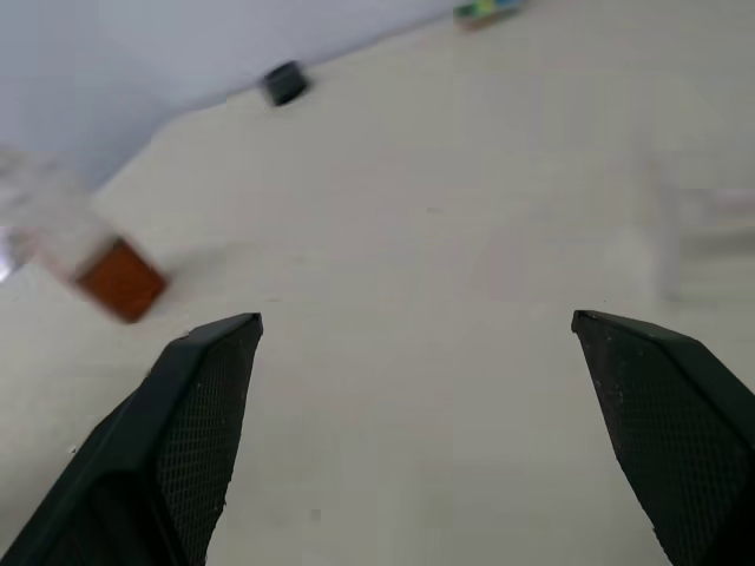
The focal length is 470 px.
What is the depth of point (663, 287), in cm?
20.2
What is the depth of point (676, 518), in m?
0.069
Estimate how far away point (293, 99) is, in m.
0.606
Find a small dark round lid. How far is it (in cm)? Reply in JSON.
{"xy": [284, 83], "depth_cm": 60.7}
